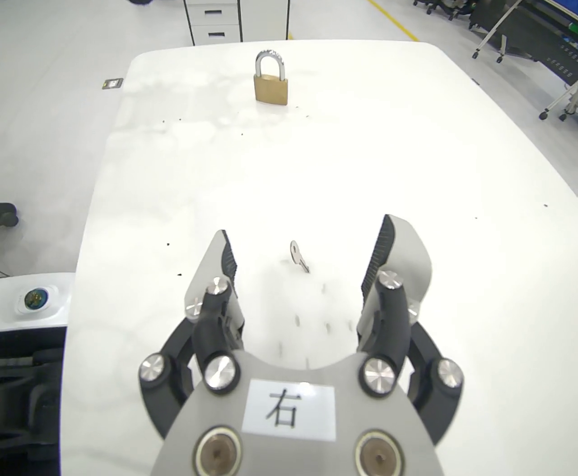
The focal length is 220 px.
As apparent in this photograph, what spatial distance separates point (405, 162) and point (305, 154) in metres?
0.122

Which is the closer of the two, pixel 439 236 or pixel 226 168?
pixel 439 236

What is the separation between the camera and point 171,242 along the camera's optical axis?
0.669 ft

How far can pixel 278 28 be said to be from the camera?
1615 mm

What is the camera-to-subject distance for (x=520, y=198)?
0.235 meters

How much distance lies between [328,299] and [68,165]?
62.46 inches

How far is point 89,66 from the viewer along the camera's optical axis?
161.1 cm

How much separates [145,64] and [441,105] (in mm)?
519

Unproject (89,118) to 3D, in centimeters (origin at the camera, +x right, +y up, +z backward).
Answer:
(-123.8, 65.0, -130.2)

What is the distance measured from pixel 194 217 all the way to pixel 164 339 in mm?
112

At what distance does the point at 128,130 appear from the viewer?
29.1 centimetres

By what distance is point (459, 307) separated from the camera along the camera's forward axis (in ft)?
0.576

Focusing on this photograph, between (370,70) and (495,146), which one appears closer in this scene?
(495,146)

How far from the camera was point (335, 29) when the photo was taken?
1900mm

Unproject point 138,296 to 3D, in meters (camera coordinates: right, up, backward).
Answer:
(-0.124, -0.065, -0.179)

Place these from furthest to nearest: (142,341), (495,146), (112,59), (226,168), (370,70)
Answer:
(112,59) → (370,70) → (495,146) → (226,168) → (142,341)

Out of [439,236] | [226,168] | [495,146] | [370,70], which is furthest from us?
[370,70]

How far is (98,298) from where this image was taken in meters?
0.177

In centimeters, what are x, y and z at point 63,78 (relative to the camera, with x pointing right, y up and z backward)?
(-173.3, 111.4, -153.6)

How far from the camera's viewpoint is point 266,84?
29.6 centimetres

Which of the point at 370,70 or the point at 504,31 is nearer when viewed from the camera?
the point at 370,70

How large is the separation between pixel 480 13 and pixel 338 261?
3495mm

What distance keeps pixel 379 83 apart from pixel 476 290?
33.4cm
